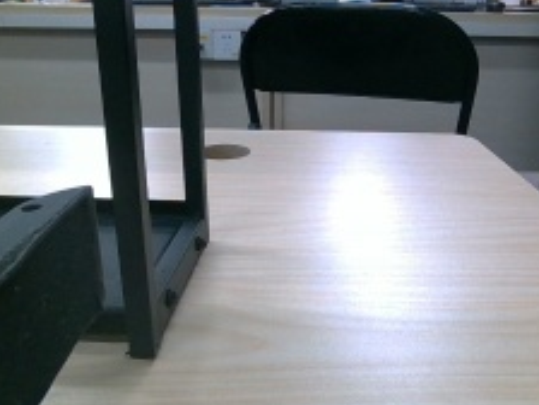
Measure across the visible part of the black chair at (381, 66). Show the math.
True size ≈ 43.7 cm
Edges: (239, 64), (477, 69)
Apparent size = √((477 − 239)² + (69 − 64)²) = 238 px
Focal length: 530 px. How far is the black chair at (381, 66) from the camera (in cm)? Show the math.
Distance = focal length × true size / apparent size = 530 × 43.7 / 238 = 97.3 cm
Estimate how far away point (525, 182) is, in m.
0.411
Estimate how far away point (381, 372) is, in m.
0.197
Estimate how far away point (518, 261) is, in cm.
28.4
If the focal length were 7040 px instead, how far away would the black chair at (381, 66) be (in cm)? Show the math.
Distance = focal length × true size / apparent size = 7040 × 43.7 / 238 = 1292.6 cm
